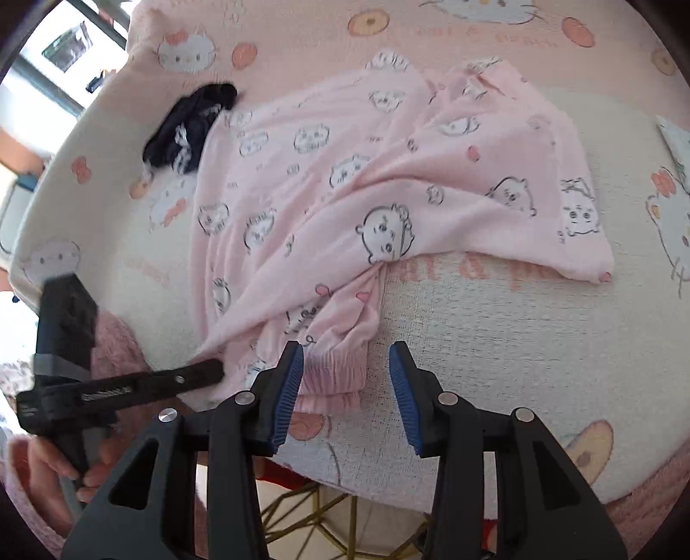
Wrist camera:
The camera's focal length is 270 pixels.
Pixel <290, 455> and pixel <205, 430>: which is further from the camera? pixel <290, 455>
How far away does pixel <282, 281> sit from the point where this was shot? approx. 168 mm
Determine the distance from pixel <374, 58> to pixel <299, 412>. approx. 390 mm
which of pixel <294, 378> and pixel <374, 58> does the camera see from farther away pixel <374, 58>
